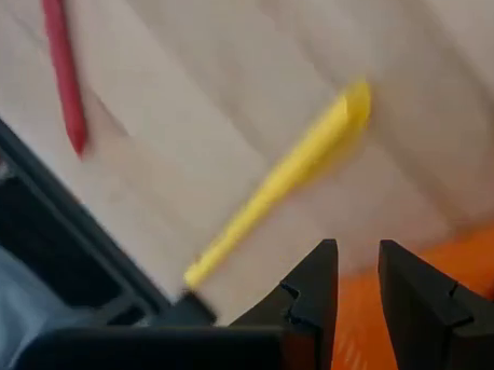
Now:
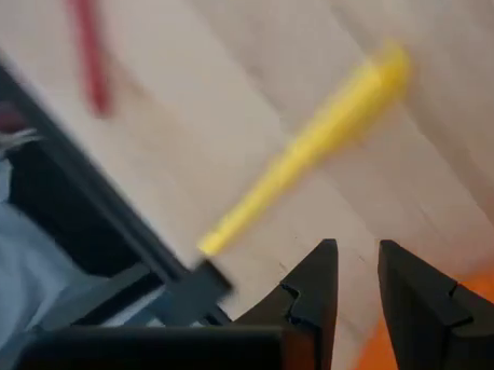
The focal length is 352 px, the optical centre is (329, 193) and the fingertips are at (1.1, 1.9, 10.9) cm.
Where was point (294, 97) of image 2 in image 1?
[268, 132]
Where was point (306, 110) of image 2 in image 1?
[281, 145]
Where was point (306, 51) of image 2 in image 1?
[277, 86]
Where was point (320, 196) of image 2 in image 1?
[295, 224]
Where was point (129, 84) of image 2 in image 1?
[109, 121]
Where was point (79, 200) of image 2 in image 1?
[60, 237]
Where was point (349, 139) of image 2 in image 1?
[321, 169]
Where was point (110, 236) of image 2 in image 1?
[92, 272]
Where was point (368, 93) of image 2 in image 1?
[336, 125]
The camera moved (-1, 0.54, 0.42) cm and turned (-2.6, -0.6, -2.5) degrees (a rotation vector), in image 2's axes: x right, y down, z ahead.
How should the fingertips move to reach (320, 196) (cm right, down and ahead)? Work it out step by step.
In image 1: (295, 224)
Lens distortion: small
Corrected for the turn = (295, 224) rotated by (2.6, 0.6, 2.5) degrees = (298, 207)
Shift in x = 298 - 320 = -22 px
Pixels from centre = 298 - 329 = -31 px
Depth = (focal length × move right - pixels from centre × move ahead) / shift = (352 × (-1) - (-31) × 0.42) / (-22) = (-352 - (-13.02)) / (-22) = -338.98 / (-22) = 15.4 cm
Right of the camera = (x - centre x) × depth / focal length = (320 - 329) × 15.4 / 352 = -0.4 cm
Down from the camera = (y - centre y) × depth / focal length = (196 - 193) × 15.4 / 352 = 0.1 cm
Offset = (right, down, depth) - fingertips = (-0.4, 0.1, 15.4) - (1.1, 1.9, 10.9) = (-1.5, -1.8, 4.5) cm
Between the fingers? no
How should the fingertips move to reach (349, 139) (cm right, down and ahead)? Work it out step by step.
In image 1: (321, 169)
Lens distortion: small
Corrected for the turn = (321, 169) rotated by (2.6, 0.6, 2.5) degrees = (326, 153)
Shift in x = 326 - 349 = -23 px
Pixels from centre = 326 - 329 = -3 px
Depth = (focal length × move right - pixels from centre × move ahead) / shift = (352 × (-1) - (-3) × 0.42) / (-23) = (-352 - (-1.26)) / (-23) = -350.74 / (-23) = 15.2 cm
Right of the camera = (x - centre x) × depth / focal length = (349 - 329) × 15.2 / 352 = 0.9 cm
Down from the camera = (y - centre y) × depth / focal length = (139 - 193) × 15.2 / 352 = -2.3 cm
Offset = (right, down, depth) - fingertips = (0.9, -2.3, 15.2) - (1.1, 1.9, 10.9) = (-0.2, -4.2, 4.3) cm
Between the fingers? no
